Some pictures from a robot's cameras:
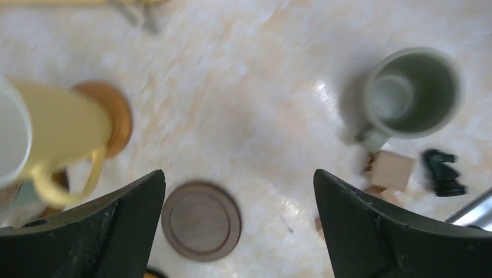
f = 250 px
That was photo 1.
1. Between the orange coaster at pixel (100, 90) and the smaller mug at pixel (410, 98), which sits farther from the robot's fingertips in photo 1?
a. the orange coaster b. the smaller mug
a.
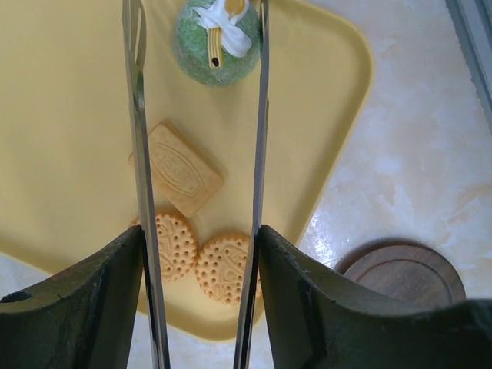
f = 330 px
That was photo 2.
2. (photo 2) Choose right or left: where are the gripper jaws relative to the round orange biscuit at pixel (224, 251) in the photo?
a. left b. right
a.
